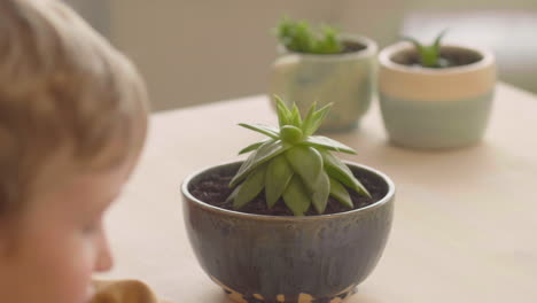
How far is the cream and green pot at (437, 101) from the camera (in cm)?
139.8
